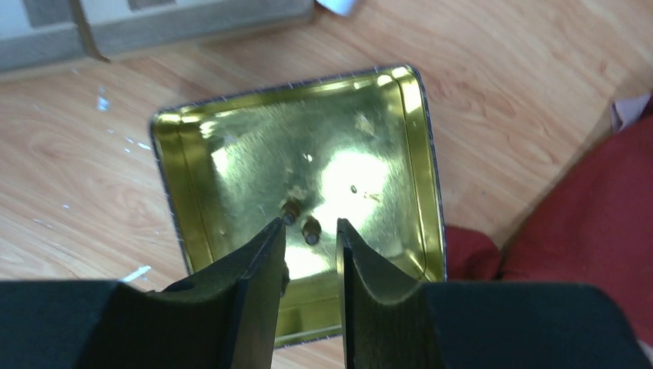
Would a move to the left bring the gripper in line with the red cloth at pixel column 584, row 241? Return JSON. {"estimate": false}
Are my finger tips less than 0.08 m off from the shiny yellow tray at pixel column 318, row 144? Return JSON. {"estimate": false}
What distance separates the red cloth at pixel column 584, row 241 from the camera? (Unit: m) Return JSON. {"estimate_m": 0.24}
